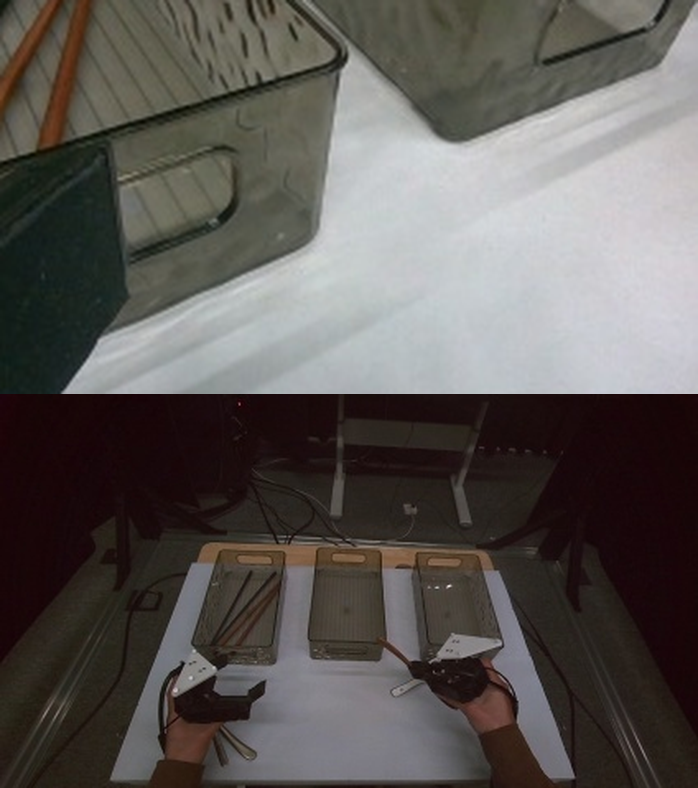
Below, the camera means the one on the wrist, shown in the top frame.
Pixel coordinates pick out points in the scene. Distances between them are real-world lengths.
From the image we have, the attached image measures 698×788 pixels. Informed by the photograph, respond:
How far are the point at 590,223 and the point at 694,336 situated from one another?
0.171ft

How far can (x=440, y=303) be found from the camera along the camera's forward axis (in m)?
0.203

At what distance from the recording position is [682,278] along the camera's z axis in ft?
0.720

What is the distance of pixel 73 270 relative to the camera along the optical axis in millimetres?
72

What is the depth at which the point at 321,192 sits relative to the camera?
193 mm

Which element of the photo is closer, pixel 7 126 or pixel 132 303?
pixel 132 303

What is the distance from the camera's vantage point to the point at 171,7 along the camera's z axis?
272 mm

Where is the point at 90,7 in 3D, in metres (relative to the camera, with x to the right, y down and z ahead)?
(-0.125, -0.092, 0.286)

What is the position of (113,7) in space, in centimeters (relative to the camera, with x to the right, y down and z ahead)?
(-11.5, -9.3, 28.8)

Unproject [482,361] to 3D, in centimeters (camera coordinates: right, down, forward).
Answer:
(4.1, 5.1, 19.0)

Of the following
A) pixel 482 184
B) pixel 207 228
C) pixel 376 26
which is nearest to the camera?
pixel 207 228

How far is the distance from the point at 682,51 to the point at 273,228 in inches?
10.38

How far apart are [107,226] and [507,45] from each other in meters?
0.178

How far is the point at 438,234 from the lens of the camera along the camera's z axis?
221 millimetres

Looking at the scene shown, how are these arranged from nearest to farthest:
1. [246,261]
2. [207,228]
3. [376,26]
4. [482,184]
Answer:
1. [207,228]
2. [246,261]
3. [482,184]
4. [376,26]

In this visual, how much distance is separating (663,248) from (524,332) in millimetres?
73

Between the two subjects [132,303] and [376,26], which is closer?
[132,303]

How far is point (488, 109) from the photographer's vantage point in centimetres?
24.5

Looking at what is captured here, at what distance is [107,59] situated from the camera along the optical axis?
0.262m

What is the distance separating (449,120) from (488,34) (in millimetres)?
45

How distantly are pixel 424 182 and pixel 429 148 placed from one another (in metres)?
0.020

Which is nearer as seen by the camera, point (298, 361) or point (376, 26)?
point (298, 361)

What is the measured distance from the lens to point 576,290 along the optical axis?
0.212 m
